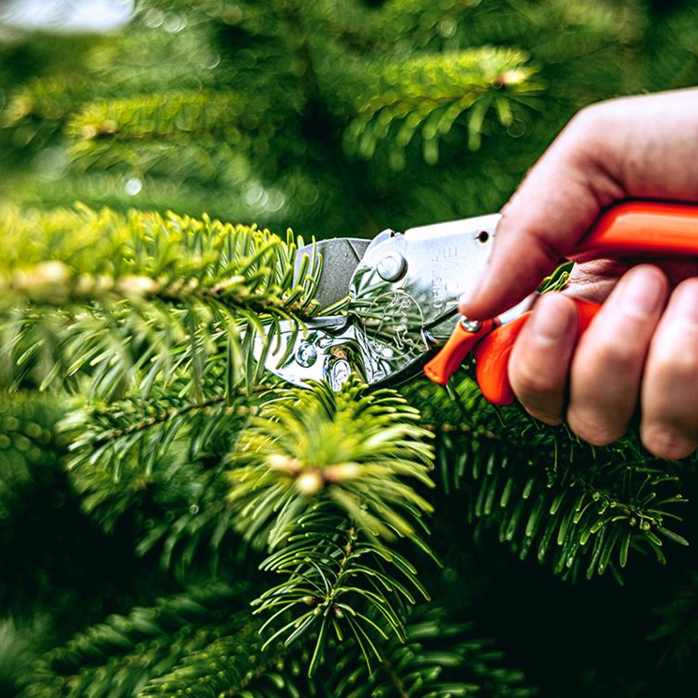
**How much is the distance from the conifer branch @ (556,490) to the pruning shears @ (448,263)?
(1) 59.9 centimetres
(2) 31.1 centimetres
(3) 16.1 centimetres
(4) 8.4 centimetres**
(4) 8.4 centimetres

**How wide is the metal blade @ (335,266) from the gripper's point of view?
(1) 1.3 centimetres
(2) 2.4 centimetres**
(2) 2.4 centimetres

**gripper aperture needed for the conifer branch @ (556,490)?
(1) 2.8 centimetres
(2) 4.2 centimetres**
(2) 4.2 centimetres

